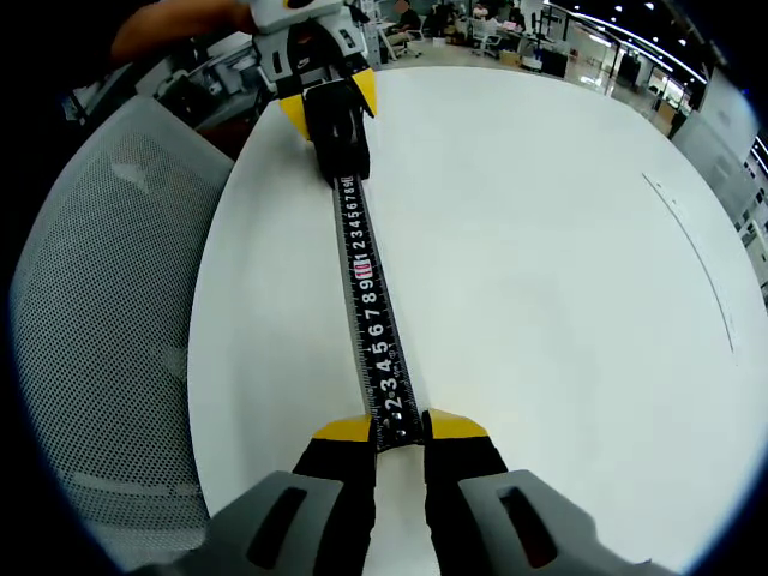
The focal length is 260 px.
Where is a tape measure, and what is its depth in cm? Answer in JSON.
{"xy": [382, 371], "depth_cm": 12.9}
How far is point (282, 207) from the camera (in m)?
0.208
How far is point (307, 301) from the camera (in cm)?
16.3
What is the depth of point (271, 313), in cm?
16.1
